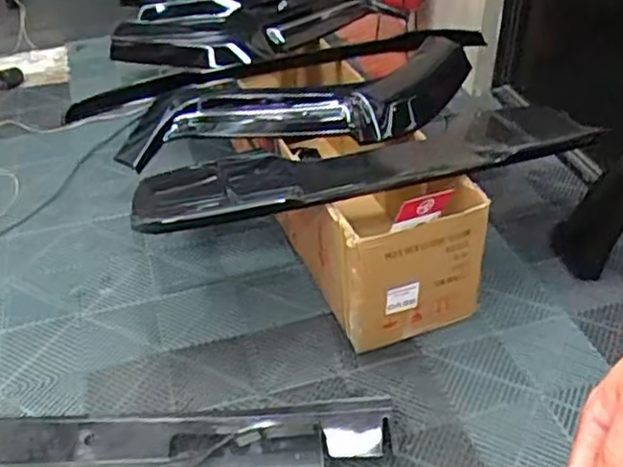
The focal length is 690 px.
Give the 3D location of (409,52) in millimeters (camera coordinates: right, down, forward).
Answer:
(301, -554, 2081)

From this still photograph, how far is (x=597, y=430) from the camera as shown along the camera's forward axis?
376 mm

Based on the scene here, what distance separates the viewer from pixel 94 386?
1.55 m

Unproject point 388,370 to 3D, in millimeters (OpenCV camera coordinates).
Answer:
(172, 305, 1549)

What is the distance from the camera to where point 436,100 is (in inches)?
72.96

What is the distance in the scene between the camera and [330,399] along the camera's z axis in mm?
1496

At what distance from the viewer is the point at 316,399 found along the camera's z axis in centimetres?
149.7

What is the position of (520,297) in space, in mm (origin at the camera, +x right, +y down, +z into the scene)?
(518, 158, 1712)

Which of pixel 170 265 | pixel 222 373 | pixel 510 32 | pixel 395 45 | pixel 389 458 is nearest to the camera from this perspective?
pixel 389 458

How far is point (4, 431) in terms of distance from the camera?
4.663 feet

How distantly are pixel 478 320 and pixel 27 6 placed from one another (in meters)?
2.07

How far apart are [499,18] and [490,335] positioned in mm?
1136

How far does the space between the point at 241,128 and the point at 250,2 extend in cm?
60.1

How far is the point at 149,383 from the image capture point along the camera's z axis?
1.55 m

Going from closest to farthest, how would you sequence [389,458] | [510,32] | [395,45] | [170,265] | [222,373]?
[389,458] → [222,373] → [170,265] → [395,45] → [510,32]

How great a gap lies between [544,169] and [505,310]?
0.56m

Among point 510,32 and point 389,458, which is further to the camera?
point 510,32

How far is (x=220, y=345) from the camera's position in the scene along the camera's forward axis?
165.0 centimetres

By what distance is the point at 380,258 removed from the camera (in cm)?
143.2

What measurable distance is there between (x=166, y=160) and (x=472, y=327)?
0.84 m

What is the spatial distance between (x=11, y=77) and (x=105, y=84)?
1.350 ft

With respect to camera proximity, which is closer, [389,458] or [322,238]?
[389,458]

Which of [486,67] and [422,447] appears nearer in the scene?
[422,447]
